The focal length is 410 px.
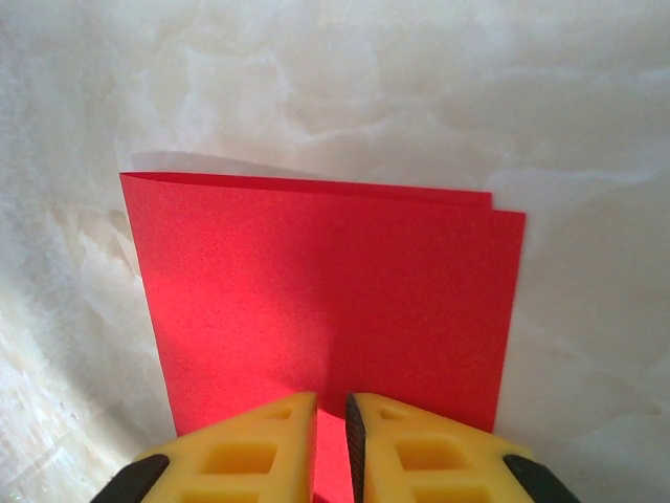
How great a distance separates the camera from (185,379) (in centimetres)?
12.2

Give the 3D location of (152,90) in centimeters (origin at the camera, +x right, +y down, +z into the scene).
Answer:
(-4.4, -4.0, 9.9)

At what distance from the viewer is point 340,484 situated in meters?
0.10

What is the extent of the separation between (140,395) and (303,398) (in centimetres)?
9.3

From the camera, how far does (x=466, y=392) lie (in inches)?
3.01

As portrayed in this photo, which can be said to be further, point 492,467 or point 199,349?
point 199,349

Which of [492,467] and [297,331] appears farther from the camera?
[297,331]

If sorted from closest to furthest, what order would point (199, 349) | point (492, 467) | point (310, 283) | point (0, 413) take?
point (492, 467), point (310, 283), point (199, 349), point (0, 413)

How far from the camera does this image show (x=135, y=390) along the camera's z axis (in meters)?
0.15

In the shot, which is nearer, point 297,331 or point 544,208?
point 544,208

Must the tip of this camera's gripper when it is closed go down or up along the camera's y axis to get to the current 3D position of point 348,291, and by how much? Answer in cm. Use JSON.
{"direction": "up", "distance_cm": 2.8}

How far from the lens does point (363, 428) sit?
0.238 feet

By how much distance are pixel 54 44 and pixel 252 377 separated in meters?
0.11

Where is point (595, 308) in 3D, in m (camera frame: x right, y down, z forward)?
(0.039, 0.008, 0.061)

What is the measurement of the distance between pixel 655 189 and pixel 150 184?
0.334ft

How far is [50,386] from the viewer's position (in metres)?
0.19

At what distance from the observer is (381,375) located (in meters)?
0.08

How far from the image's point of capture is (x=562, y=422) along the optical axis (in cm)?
6.9

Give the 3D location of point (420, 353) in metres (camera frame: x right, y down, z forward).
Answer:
(0.016, 0.019, 0.078)

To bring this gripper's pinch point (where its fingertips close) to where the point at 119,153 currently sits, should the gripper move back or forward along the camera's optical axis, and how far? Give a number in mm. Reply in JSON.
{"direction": "forward", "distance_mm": 20}

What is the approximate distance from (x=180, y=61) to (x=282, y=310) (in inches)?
2.37

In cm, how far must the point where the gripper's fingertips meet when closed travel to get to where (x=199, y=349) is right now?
4.4

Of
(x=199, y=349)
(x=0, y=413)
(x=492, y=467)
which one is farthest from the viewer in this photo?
(x=0, y=413)

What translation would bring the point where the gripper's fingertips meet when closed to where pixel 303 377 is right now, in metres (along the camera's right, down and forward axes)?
(-0.008, -0.007, 0.003)

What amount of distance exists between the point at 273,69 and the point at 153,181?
0.04 meters

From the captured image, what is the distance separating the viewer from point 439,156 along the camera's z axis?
6.7 centimetres
